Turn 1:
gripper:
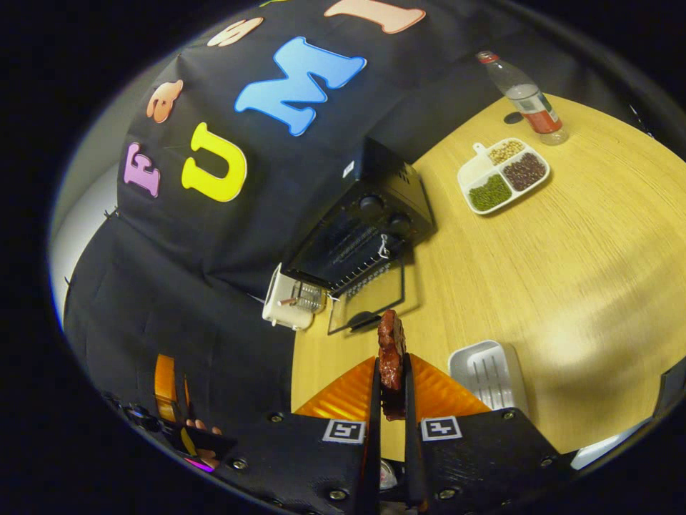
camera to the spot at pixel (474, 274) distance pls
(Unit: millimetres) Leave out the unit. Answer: 283
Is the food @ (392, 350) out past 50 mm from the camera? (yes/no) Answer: yes
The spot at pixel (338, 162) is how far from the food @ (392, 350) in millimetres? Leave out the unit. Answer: 664
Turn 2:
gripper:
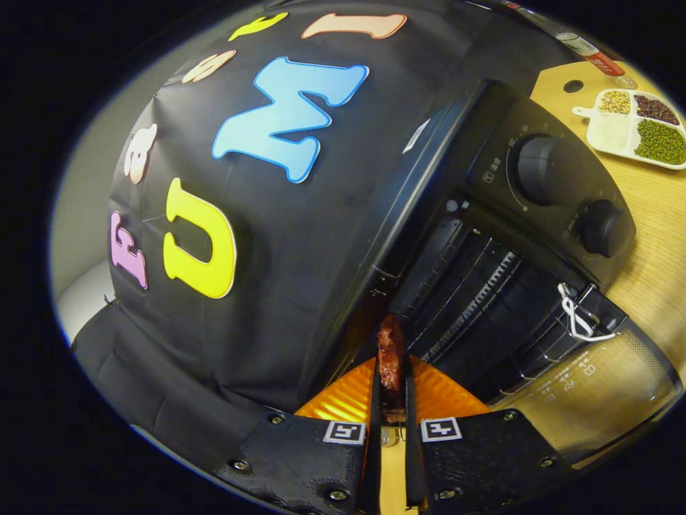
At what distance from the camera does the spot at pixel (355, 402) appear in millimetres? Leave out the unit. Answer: 80
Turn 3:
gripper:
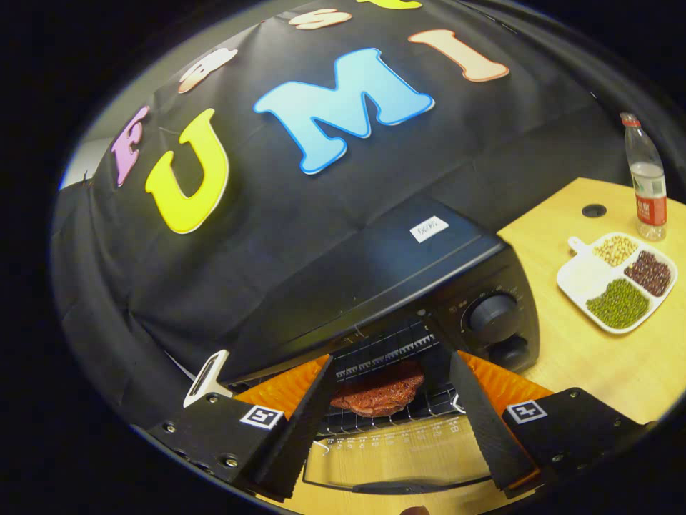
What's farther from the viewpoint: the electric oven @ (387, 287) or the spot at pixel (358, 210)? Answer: spot at pixel (358, 210)
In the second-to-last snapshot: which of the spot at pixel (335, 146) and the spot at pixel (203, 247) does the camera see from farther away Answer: spot at pixel (203, 247)
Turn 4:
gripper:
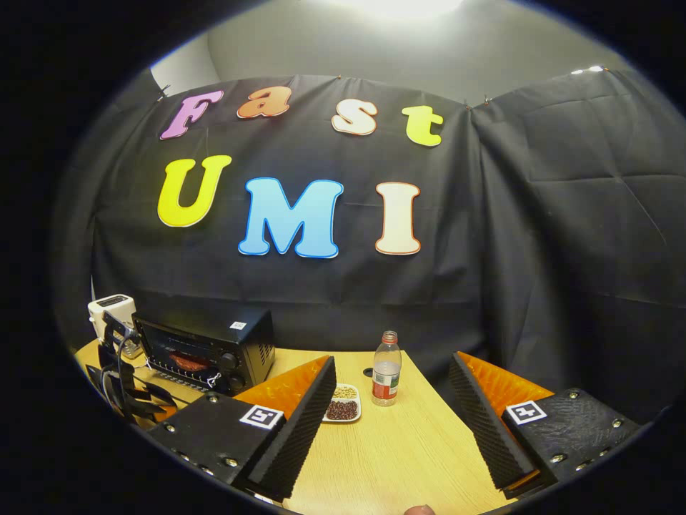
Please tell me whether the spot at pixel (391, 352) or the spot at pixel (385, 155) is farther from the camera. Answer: spot at pixel (385, 155)
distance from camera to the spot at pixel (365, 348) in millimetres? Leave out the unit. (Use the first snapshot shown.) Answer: 438
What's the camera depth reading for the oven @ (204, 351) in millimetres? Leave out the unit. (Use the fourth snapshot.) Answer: 378
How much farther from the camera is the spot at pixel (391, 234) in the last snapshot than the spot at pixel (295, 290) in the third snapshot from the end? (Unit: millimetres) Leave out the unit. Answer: 219
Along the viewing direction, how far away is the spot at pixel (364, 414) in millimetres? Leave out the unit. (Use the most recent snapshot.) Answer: 377
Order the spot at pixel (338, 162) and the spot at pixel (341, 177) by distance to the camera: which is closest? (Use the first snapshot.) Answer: spot at pixel (341, 177)
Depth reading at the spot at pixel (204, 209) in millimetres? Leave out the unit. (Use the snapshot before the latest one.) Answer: 494
